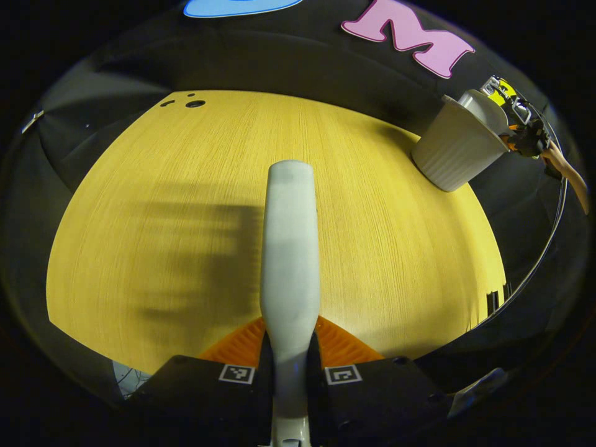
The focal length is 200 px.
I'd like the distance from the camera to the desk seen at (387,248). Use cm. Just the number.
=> 28.1
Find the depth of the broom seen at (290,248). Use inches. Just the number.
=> 4.5
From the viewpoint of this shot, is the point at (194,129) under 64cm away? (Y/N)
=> Y.
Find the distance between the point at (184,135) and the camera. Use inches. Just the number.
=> 11.9
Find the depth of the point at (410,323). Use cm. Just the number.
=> 22.7
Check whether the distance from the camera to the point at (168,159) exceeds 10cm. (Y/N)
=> Y.
